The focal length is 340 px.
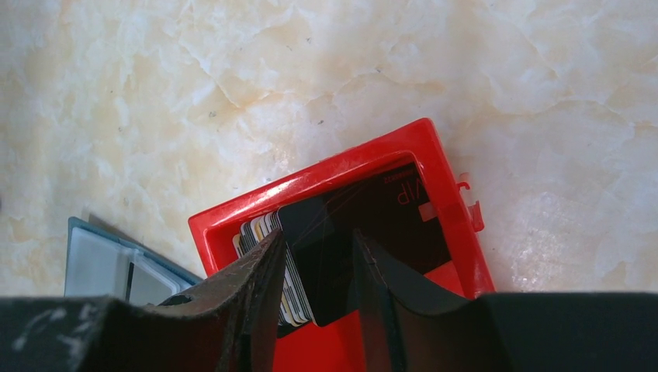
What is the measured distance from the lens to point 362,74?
0.199 meters

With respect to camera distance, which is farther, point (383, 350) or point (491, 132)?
point (491, 132)

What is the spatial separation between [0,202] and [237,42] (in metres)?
0.353

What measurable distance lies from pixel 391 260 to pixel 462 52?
13.0 centimetres

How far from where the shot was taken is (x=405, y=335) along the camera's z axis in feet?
0.186

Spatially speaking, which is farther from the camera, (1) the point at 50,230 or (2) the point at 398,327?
(1) the point at 50,230

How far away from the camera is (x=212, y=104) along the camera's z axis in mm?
244

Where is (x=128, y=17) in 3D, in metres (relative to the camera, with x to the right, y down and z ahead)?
(-0.161, -0.137, 0.266)

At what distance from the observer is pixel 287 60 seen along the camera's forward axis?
21.7cm

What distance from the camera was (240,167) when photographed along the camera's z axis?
240mm

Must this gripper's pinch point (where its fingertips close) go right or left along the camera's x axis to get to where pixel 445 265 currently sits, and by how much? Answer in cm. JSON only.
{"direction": "right", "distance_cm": 5.5}

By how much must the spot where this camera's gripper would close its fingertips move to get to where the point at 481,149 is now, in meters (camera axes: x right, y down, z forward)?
(0.086, -0.041, 0.030)

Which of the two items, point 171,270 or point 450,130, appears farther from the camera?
point 171,270

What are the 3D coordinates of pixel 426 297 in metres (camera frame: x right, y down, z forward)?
(0.021, 0.024, 0.074)

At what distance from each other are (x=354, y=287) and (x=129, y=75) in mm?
256

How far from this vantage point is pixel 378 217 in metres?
0.145

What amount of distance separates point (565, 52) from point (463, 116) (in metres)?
0.054

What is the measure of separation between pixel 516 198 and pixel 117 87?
0.309 meters

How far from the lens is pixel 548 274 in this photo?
174mm

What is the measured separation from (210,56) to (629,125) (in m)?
0.249

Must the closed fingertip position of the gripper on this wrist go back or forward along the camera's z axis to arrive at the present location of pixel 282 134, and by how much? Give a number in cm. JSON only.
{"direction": "forward", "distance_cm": 7.5}

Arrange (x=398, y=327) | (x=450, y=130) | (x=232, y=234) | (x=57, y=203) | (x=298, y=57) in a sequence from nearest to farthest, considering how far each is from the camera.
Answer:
(x=398, y=327)
(x=232, y=234)
(x=450, y=130)
(x=298, y=57)
(x=57, y=203)

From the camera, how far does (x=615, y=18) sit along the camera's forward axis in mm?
152

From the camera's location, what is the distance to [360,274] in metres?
0.116

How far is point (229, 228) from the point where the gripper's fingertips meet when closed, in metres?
0.044

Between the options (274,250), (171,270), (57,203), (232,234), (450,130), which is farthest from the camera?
(57,203)

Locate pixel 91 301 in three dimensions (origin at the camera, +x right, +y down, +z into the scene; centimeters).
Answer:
(-2.4, 1.1, 3.3)
